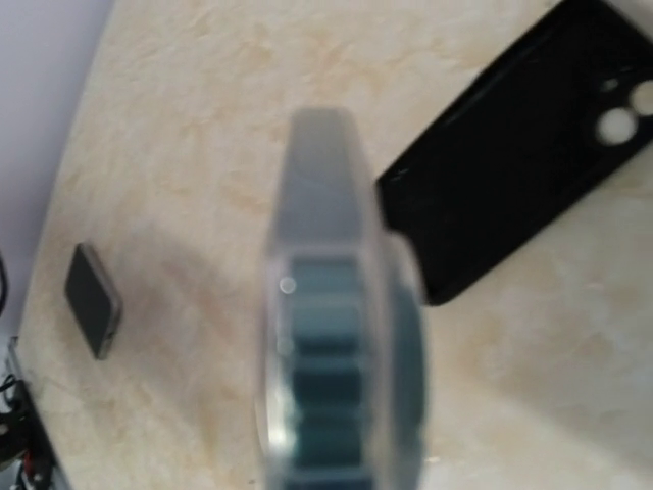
How far back from the lens is the spot at (518, 143)?
(A) 48.1cm
(B) 22.1cm
B
Farther one, the spot at (516, 222) or the spot at (629, 379)?
(A) the spot at (629, 379)
(B) the spot at (516, 222)
B
From this vantage point, how far off is the spot at (138, 55)?
(A) 88.1cm
(B) 205.3cm
(C) 134.5cm
(D) 57.8cm
D
